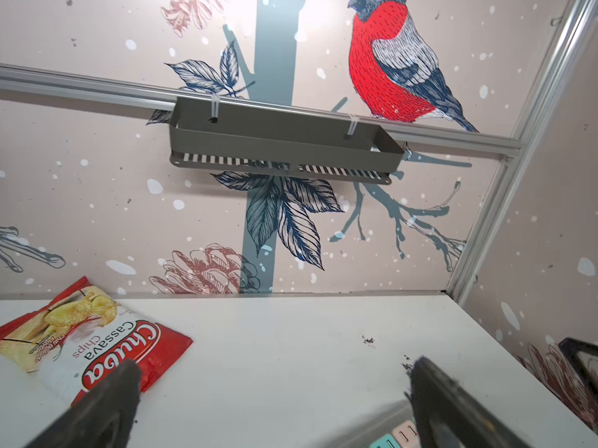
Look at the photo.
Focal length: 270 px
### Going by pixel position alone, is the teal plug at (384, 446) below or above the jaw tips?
The teal plug at (384, 446) appears below the jaw tips in the image.

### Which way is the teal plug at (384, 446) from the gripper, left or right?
Compared with the jaws, the teal plug at (384, 446) is off to the right.

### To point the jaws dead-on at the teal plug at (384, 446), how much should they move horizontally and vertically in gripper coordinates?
To line the gripper up with the teal plug at (384, 446) in its own frame, it should move 14.6 centimetres right and 32.0 centimetres down.

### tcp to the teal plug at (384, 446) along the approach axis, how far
Along the tool axis, the teal plug at (384, 446) sits beyond the tool tip by 12.6 centimetres.

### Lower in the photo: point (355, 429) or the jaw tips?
In the photo, point (355, 429) appears lower than the jaw tips.

